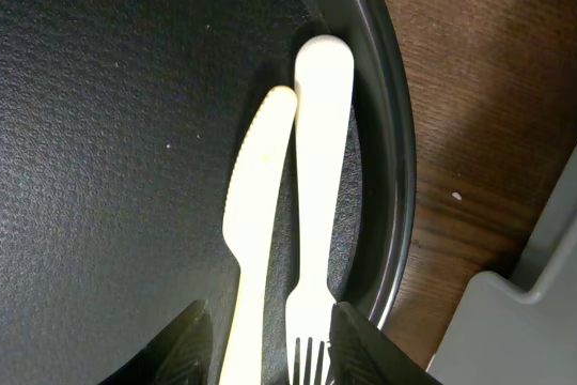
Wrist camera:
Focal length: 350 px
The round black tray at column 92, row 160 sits 0.10 m from the gripper's fingertips.
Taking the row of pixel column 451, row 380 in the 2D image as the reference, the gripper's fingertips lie above it.
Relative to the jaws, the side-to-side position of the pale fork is 0.02 m right.
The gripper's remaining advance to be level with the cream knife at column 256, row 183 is 0.06 m.
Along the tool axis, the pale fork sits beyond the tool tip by 0.06 m.
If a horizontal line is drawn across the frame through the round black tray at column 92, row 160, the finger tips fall below it.
